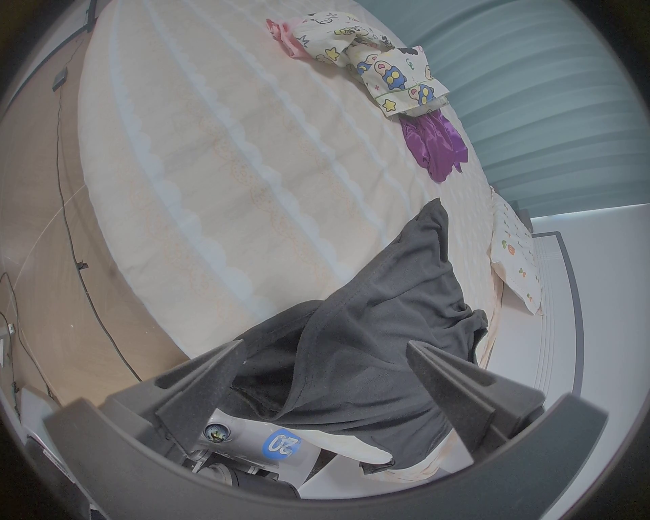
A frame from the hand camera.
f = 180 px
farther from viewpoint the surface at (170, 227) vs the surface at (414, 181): The surface at (414, 181).
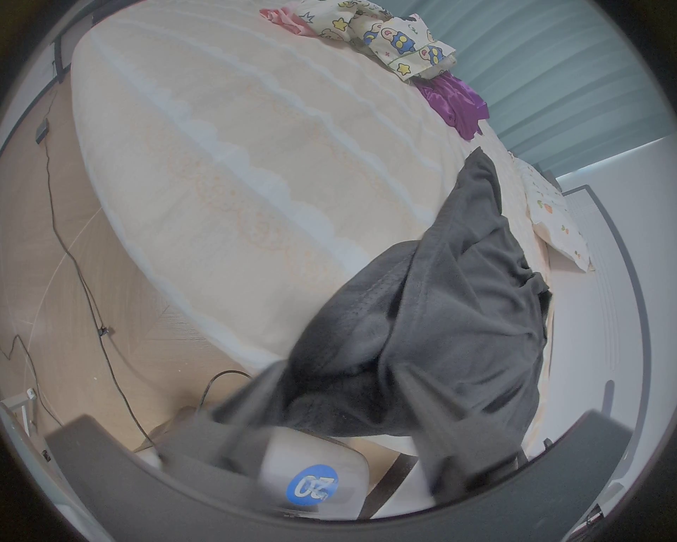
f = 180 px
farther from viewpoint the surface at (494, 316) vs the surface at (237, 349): The surface at (494, 316).
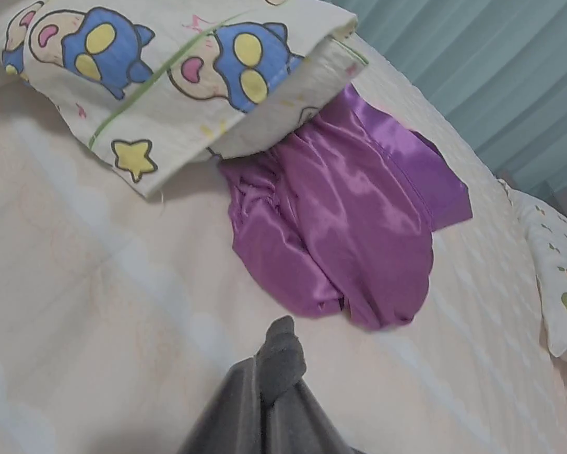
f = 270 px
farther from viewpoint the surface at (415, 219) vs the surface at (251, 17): The surface at (415, 219).
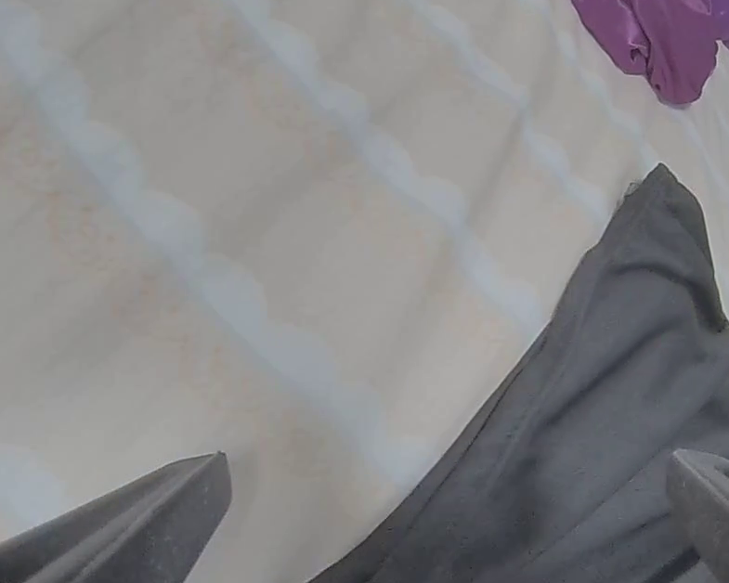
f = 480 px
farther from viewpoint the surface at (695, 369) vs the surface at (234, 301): The surface at (695, 369).
